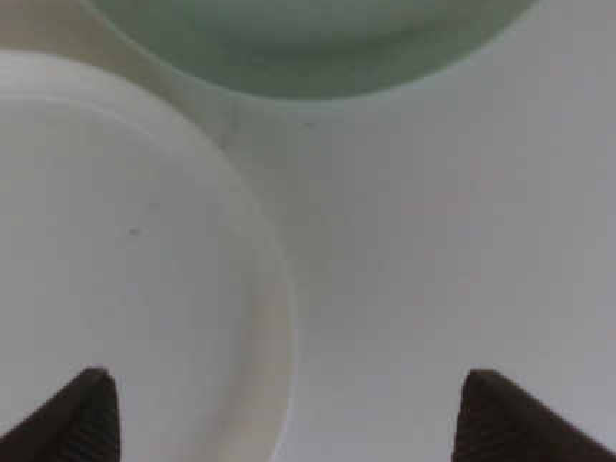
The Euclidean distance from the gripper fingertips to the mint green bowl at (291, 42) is 5.4 inches.
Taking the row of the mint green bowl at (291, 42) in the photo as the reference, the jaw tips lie below it.
